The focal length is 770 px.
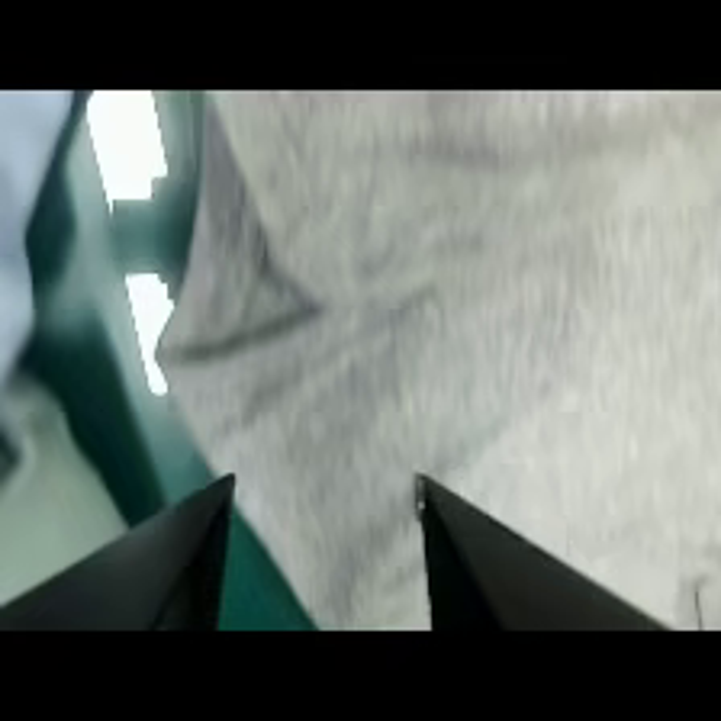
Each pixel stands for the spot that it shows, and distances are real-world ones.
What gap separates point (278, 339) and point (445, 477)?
0.257ft

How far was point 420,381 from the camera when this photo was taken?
254 mm

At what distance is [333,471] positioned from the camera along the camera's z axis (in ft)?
0.865

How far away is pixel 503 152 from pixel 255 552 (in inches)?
6.16

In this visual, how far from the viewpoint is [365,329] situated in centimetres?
24.5

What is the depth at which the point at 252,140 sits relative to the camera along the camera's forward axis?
0.220 meters

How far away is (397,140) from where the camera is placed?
0.734 ft

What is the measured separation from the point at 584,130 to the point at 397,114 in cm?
5.5

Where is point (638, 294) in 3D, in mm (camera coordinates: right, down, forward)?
(98, -26, 251)

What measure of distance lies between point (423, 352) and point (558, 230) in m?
0.056

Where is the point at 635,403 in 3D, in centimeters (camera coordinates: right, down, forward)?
(10.4, 1.1, 26.8)

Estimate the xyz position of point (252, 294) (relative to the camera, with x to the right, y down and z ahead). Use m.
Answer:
(-0.025, -0.024, 0.237)

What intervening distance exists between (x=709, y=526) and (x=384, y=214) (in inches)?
6.92

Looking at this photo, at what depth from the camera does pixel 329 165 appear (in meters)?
0.222

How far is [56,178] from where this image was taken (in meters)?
0.219

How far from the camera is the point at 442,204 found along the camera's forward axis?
0.758ft

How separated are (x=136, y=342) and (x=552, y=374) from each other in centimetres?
13.6

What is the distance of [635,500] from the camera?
0.930 ft
